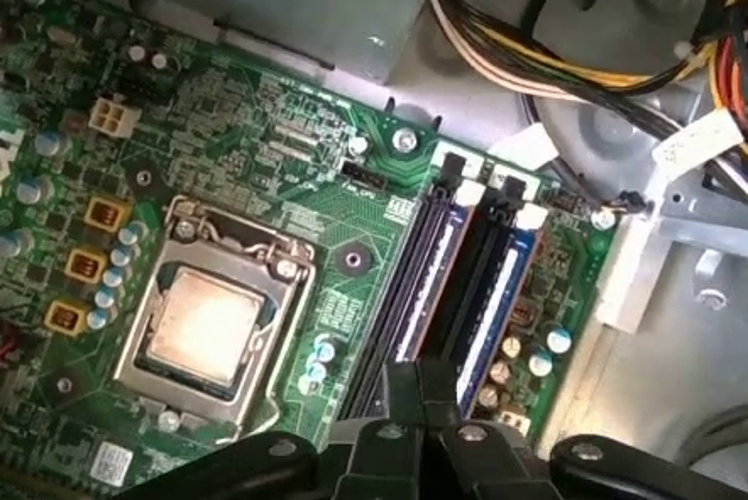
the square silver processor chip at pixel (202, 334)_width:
2.9 centimeters
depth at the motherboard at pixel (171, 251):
21.9 centimeters
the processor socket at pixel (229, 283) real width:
4.9 centimeters
